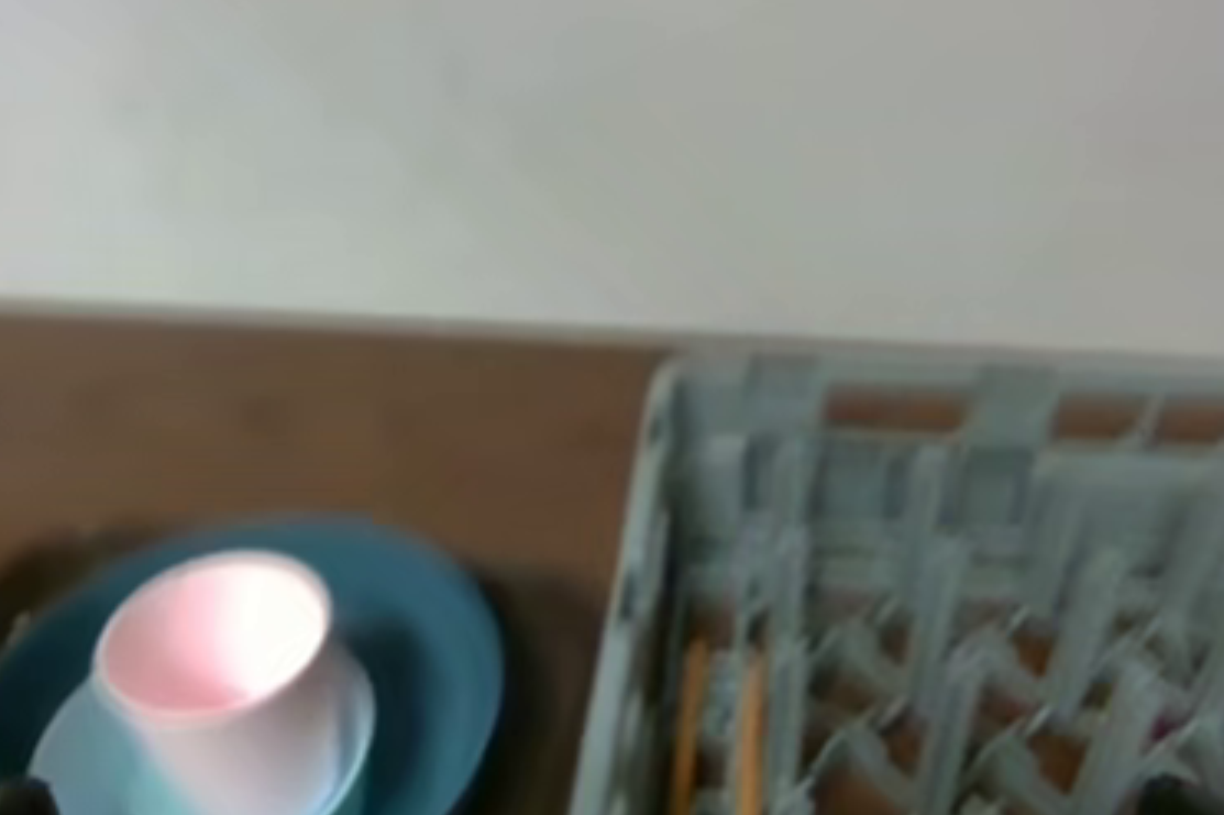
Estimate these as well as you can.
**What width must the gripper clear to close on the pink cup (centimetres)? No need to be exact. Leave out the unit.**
7

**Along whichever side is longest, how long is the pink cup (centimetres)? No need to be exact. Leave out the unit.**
10

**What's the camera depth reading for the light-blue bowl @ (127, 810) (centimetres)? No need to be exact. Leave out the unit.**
40

